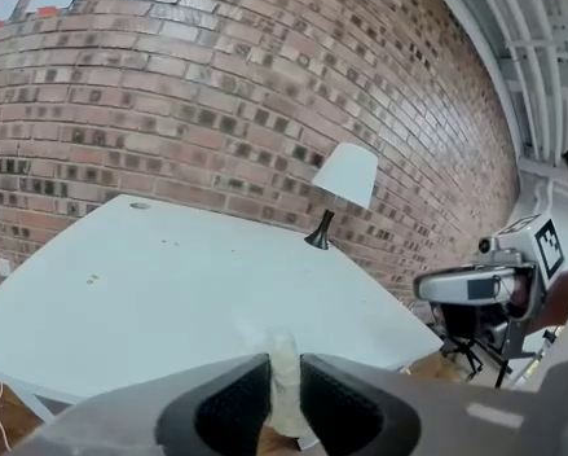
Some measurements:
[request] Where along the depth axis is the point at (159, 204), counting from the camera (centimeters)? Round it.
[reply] 55 centimeters
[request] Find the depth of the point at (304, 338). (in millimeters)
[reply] 245 millimeters
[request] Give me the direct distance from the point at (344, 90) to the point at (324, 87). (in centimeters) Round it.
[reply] 9 centimeters
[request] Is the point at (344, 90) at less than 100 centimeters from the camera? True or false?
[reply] true
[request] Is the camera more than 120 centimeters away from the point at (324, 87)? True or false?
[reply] false
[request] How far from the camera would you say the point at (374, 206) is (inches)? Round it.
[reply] 35 inches
